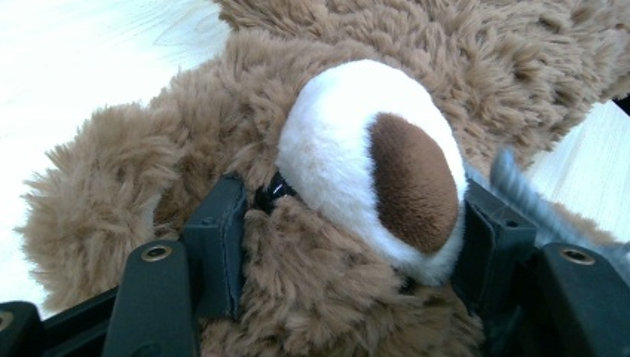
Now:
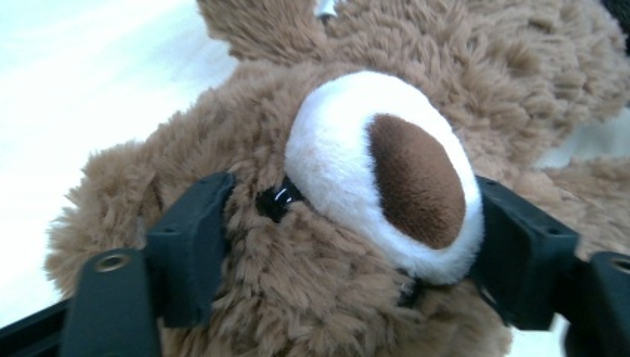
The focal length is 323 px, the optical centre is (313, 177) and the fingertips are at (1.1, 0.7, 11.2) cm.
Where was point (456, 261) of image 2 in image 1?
[443, 265]
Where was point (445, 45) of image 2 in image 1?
[453, 35]
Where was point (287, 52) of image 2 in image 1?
[284, 23]
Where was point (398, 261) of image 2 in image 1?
[389, 261]
